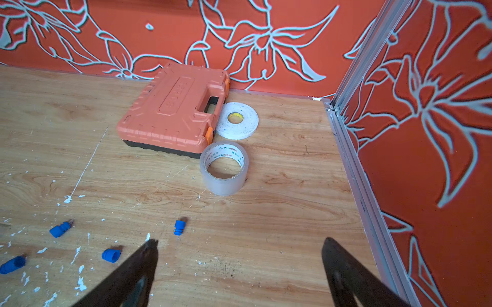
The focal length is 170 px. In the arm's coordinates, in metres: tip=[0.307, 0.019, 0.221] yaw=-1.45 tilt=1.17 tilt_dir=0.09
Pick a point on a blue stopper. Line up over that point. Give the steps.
Blue stopper: at (111, 255)
Spot straight below the gripper: (231, 284)
Error right in the image ≈ -0.181 m
Error up in the image ≈ 0.030 m
Image right, in the arm's axes = (cos(yaw), sin(yaw)) = (cos(-1.45), sin(-1.45)) = (0.121, -0.993)
Image up, in the arm's axes = (-sin(yaw), cos(yaw)) = (0.993, 0.121)
Move = error right × image right + error up × image up = -0.181 × (0.121, -0.993) + 0.030 × (0.993, 0.121) = (0.008, 0.183) m
Goal = tip + move = (0.307, 0.019) + (0.008, 0.183) = (0.315, 0.202) m
Length of the move = √(0.008² + 0.183²) = 0.183 m
Lined up already (within 0.02 m)? 0.183 ≥ 0.02, so no
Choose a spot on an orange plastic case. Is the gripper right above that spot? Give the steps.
Orange plastic case: at (166, 123)
Spot straight below the gripper: (231, 284)
Error right in the image ≈ -0.151 m
Error up in the image ≈ 0.256 m
Image right, in the arm's axes = (cos(yaw), sin(yaw)) = (cos(-1.45), sin(-1.45)) = (0.121, -0.993)
Image up, in the arm's axes = (-sin(yaw), cos(yaw)) = (0.993, 0.121)
Move = error right × image right + error up × image up = -0.151 × (0.121, -0.993) + 0.256 × (0.993, 0.121) = (0.236, 0.181) m
Goal = tip + move = (0.307, 0.019) + (0.236, 0.181) = (0.543, 0.200) m
Length of the move = √(0.236² + 0.181²) = 0.297 m
Lined up (within 0.02 m)? 0.297 ≥ 0.02, so no
